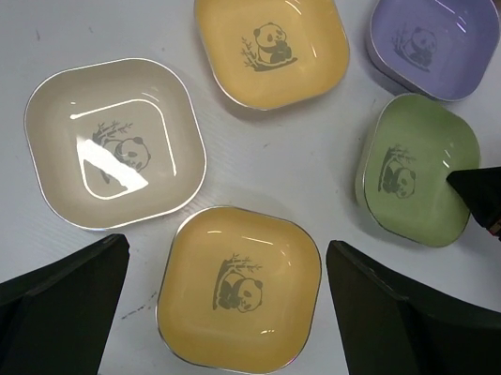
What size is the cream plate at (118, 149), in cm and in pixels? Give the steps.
Physical size ≈ 14.2 cm
Edge pixels: (35, 163), (195, 121)
Size in pixels = √((195 - 35)² + (163 - 121)²) = 165 px
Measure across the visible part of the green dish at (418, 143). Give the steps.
Physical size ≈ 14.5 cm
Edge pixels: (399, 235), (441, 107)
Size in pixels = √((441 - 399)² + (235 - 107)²) = 135 px
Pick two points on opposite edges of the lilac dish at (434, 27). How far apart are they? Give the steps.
Physical size ≈ 14.0 cm
Edge pixels: (376, 6), (491, 57)
Size in pixels = √((491 - 376)² + (57 - 6)²) = 126 px
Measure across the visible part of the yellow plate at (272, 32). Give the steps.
Physical size ≈ 13.8 cm
Edge pixels: (207, 53), (337, 12)
Size in pixels = √((337 - 207)² + (53 - 12)²) = 136 px
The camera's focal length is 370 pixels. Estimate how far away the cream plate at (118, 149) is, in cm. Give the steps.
Distance = focal length × physical size / size in pixels = 370 × 14.2 / 165 = 31.8 cm
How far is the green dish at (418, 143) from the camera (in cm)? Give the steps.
Distance = focal length × physical size / size in pixels = 370 × 14.5 / 135 = 39.7 cm
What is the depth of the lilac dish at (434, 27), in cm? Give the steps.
Distance = focal length × physical size / size in pixels = 370 × 14.0 / 126 = 41.1 cm
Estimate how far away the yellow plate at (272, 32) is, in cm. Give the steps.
Distance = focal length × physical size / size in pixels = 370 × 13.8 / 136 = 37.5 cm
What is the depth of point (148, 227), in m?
0.352
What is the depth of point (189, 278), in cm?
35.3
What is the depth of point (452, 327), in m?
0.061
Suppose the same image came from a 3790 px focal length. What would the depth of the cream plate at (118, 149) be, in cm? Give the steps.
Distance = focal length × physical size / size in pixels = 3790 × 14.2 / 165 = 326.2 cm
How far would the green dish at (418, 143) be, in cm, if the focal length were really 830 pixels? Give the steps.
Distance = focal length × physical size / size in pixels = 830 × 14.5 / 135 = 89.1 cm
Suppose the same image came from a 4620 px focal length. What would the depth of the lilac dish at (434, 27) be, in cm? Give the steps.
Distance = focal length × physical size / size in pixels = 4620 × 14.0 / 126 = 513.3 cm
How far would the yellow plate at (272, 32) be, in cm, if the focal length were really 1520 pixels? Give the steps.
Distance = focal length × physical size / size in pixels = 1520 × 13.8 / 136 = 154.2 cm
